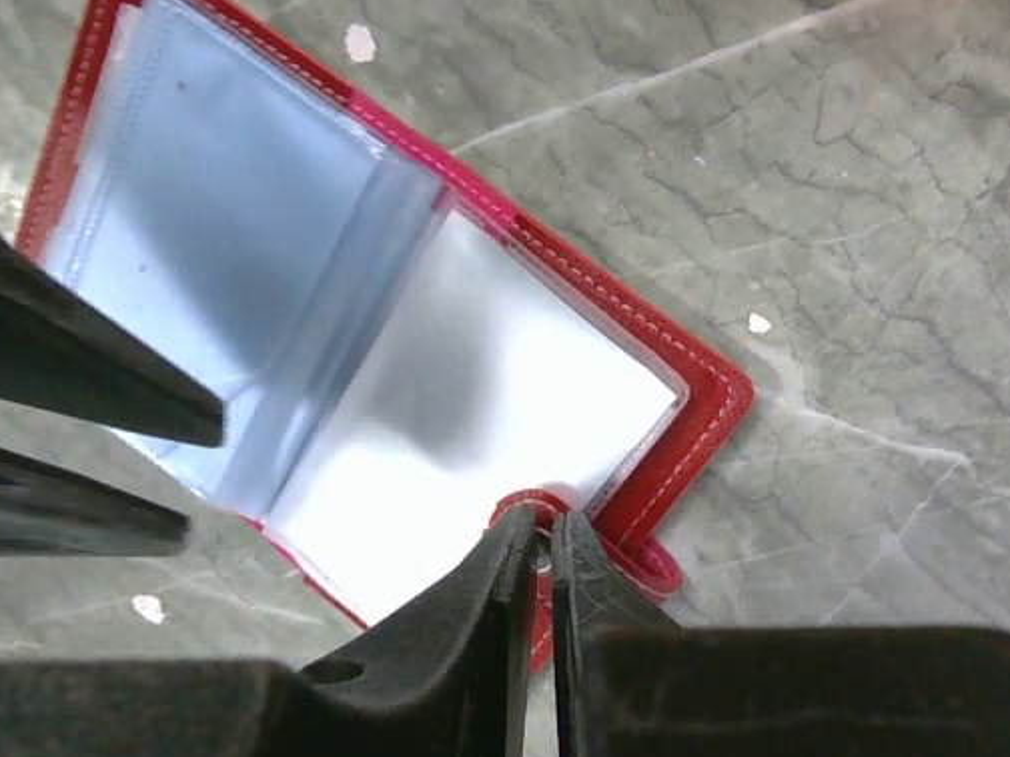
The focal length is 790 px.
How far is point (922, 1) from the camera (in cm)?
13.0
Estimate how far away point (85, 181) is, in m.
0.172
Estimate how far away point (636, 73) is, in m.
0.145
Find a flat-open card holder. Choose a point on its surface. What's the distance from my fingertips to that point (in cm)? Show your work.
Where the fingertips would meet: at (557, 516), depth ≈ 14.9 cm
Flat-open card holder: at (419, 361), depth ≈ 16.8 cm
Forward = object depth - fingertip depth = 16.8 - 14.9 = 1.9 cm
Right of the fingertips ≈ -3.0 cm
Down from the fingertips ≈ -3.1 cm
Total distance = sqrt(forward^2 + right^2 + down^2) = sqrt(1.9^2 + (-3.0)^2 + (-3.1)^2) = 4.7 cm
